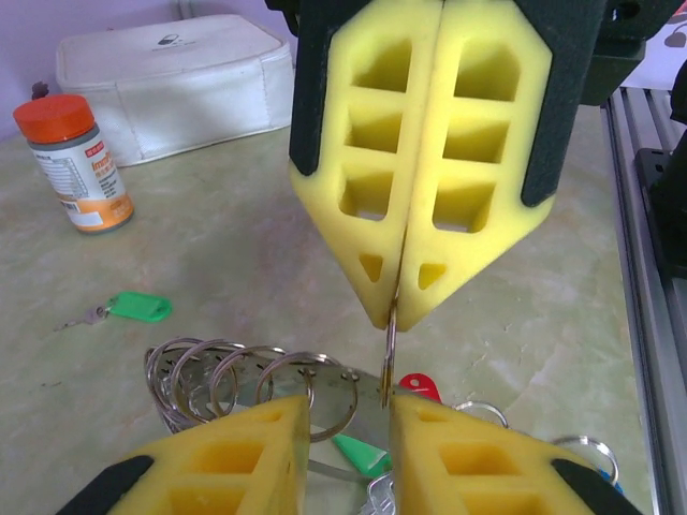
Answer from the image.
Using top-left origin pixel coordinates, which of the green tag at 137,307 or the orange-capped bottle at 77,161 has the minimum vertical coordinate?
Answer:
the orange-capped bottle
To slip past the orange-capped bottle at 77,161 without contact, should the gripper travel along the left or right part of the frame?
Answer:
right
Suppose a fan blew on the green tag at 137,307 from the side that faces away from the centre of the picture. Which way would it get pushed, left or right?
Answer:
right
